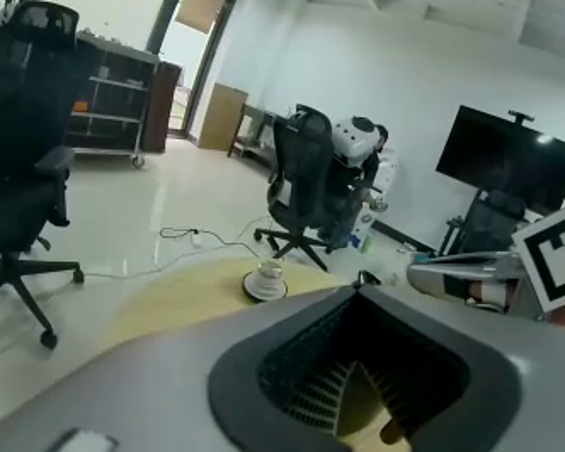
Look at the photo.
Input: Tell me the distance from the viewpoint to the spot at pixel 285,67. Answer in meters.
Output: About 3.54 meters from the camera.
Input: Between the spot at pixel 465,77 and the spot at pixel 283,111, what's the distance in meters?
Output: About 2.59 meters.
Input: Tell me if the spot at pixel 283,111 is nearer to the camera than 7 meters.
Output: Yes
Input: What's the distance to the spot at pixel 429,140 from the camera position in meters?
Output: I'd say 2.41 meters.
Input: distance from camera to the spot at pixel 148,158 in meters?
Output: 2.91 meters from the camera.
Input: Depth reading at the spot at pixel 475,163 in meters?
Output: Maybe 1.83 meters.
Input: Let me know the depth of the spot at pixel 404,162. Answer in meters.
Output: I'd say 2.66 meters.
